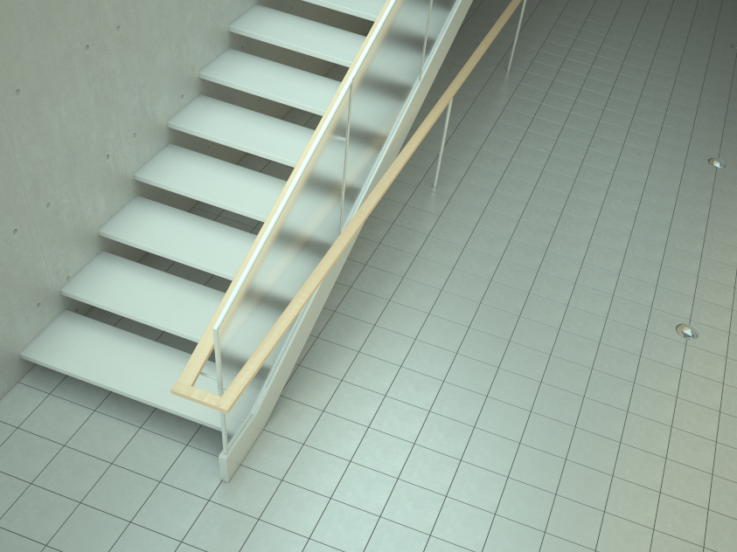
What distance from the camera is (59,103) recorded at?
479 cm

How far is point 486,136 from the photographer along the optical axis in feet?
26.6

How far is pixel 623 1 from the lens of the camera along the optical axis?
11.5 m

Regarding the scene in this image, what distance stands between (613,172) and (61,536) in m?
6.15

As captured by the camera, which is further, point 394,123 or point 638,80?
point 638,80

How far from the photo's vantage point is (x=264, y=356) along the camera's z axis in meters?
4.03

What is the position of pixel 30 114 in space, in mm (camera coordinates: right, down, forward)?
(-1845, -826, 4569)

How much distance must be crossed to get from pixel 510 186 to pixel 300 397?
3.40 meters

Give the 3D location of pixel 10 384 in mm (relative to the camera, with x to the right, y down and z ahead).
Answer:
(-2264, 676, 4780)

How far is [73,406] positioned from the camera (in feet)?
15.5

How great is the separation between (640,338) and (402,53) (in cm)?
267

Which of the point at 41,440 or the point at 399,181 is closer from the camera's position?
the point at 41,440

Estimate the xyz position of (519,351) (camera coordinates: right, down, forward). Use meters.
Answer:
(1.12, 0.54, 5.60)

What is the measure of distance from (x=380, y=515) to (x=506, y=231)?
3297 millimetres

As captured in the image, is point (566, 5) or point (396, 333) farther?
point (566, 5)

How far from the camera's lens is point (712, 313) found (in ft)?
20.4

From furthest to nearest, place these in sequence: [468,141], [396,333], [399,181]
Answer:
[468,141]
[399,181]
[396,333]

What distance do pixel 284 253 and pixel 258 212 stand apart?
119 centimetres

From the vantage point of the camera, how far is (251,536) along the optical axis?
160 inches

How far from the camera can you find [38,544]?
3890 mm

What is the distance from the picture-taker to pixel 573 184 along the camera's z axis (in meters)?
7.58

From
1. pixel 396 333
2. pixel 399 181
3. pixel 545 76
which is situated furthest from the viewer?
pixel 545 76

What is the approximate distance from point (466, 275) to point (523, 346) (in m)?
0.88
